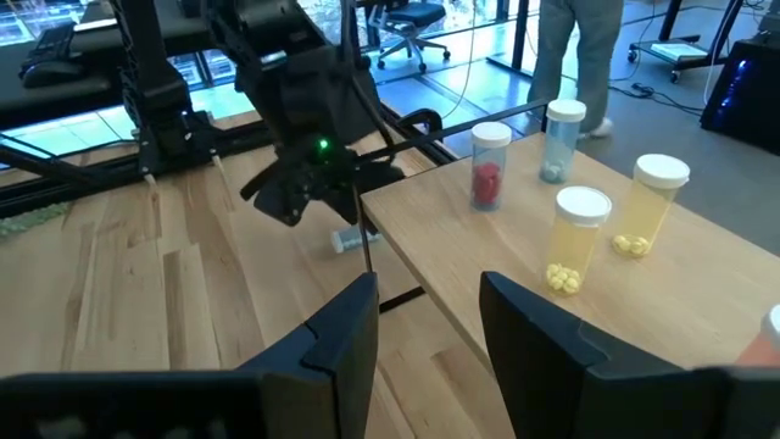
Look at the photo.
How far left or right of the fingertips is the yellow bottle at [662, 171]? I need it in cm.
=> 13.6 to the right
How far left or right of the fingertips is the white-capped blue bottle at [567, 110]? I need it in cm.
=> 11.0 to the right
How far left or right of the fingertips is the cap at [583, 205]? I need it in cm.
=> 8.2 to the right
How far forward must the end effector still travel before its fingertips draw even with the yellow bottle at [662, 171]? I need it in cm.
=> 11.9
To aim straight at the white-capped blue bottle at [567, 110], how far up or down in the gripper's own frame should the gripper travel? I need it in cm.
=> 3.0 up
